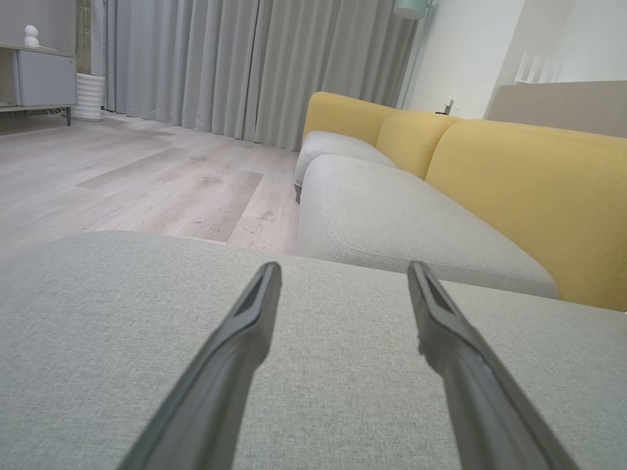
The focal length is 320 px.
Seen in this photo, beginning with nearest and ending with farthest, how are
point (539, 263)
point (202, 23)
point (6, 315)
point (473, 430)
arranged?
point (473, 430) → point (6, 315) → point (539, 263) → point (202, 23)

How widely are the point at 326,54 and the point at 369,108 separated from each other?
1.018 m

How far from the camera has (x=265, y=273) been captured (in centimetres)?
9.8

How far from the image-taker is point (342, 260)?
60.6cm

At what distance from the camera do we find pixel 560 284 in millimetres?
696

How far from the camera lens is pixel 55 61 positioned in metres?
2.176

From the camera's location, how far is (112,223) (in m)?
1.219

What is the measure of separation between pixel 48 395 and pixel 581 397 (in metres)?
0.404

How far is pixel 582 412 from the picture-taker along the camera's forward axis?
0.771 feet

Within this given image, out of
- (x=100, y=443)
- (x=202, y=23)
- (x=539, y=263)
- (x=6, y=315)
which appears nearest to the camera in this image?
(x=100, y=443)

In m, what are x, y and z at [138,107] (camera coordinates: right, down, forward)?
(-1.781, -1.302, 3.432)

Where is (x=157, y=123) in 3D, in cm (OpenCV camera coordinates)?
(-158.1, -114.2, 342.6)

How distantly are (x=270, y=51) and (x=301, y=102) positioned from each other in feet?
1.844

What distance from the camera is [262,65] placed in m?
3.350

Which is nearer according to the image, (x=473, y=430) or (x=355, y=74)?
(x=473, y=430)

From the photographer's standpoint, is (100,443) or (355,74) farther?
(355,74)

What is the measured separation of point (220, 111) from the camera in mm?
3492

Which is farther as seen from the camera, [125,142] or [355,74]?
[355,74]

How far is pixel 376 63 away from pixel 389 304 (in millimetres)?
3626

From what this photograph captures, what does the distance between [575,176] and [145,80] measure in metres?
3.758

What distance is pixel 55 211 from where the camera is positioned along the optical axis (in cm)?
121.1

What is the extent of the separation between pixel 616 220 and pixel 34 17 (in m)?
3.464

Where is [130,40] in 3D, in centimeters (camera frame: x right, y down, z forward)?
(-174.8, -186.1, 321.3)
